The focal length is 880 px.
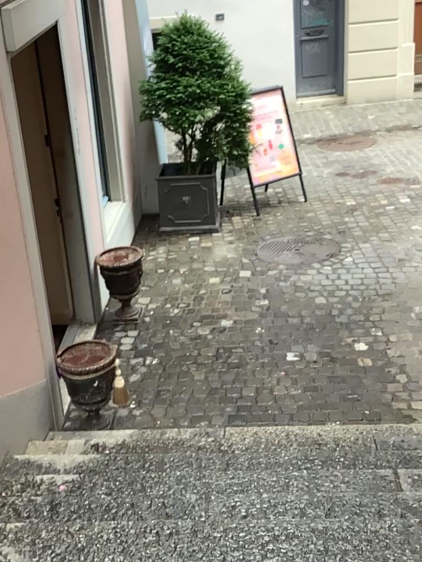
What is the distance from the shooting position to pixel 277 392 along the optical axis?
16.5 ft

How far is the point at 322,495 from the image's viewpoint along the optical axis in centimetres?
327

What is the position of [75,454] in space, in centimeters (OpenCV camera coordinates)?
(-63, 81, 413)

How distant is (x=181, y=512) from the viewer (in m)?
3.21

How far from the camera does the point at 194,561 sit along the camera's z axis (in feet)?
9.00

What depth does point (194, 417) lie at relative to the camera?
4748 mm

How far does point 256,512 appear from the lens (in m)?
3.15

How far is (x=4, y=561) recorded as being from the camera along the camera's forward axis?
2.78 meters

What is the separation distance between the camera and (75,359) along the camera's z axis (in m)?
4.94

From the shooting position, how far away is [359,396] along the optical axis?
490 cm
